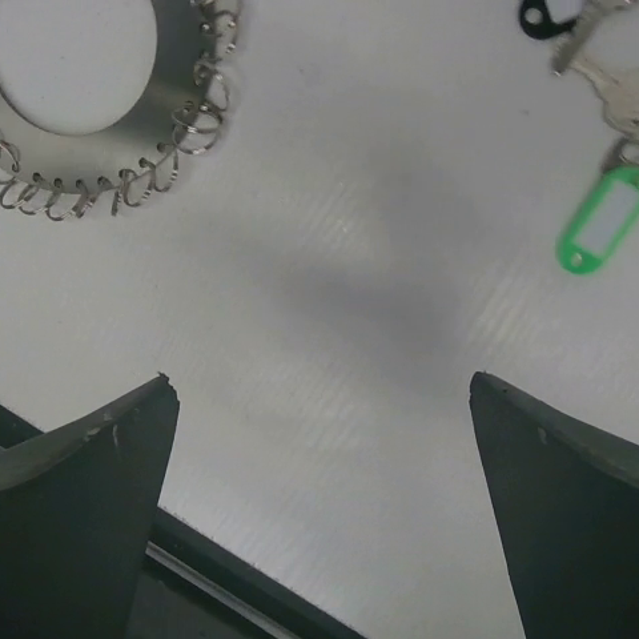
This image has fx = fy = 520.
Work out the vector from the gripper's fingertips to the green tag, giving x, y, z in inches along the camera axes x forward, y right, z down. (2.7, 4.8, -2.7)
